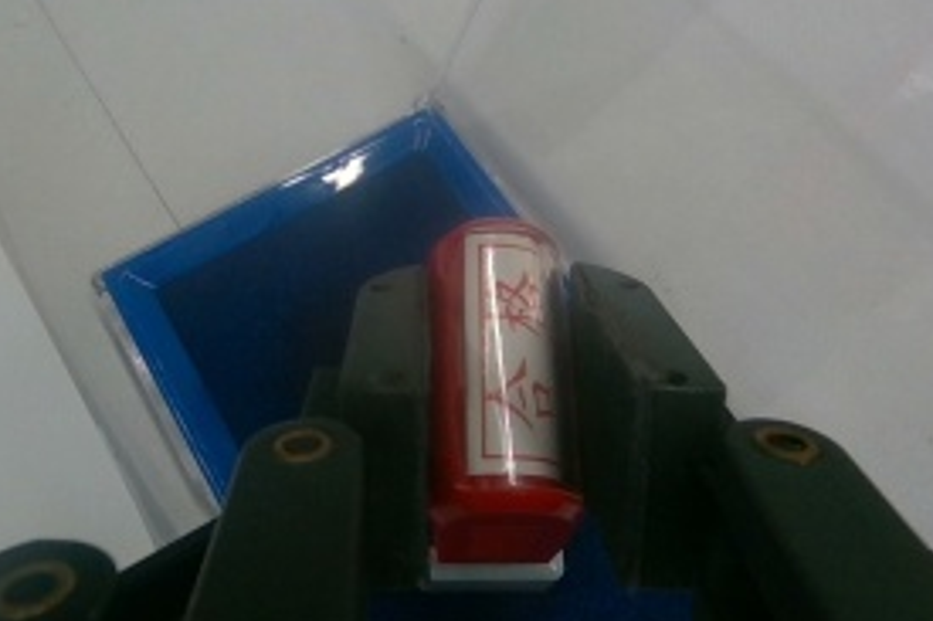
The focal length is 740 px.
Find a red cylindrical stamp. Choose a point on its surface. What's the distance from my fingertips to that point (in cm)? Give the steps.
Where the fingertips would meet: pixel (491, 330), depth ≈ 11.2 cm
Red cylindrical stamp: pixel (507, 503), depth ≈ 8.2 cm
Ahead = object depth − fingertip depth = 8.2 − 11.2 = -3.0 cm
Right of the fingertips ≈ -0.1 cm
Down from the fingertips ≈ 1.7 cm
Straight-line distance = √(ahead² + right² + down²) = √((-3.0)² + (-0.1)² + 1.7²) = 3.4 cm
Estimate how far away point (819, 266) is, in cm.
17.7
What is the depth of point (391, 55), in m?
0.199
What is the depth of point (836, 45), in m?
0.206
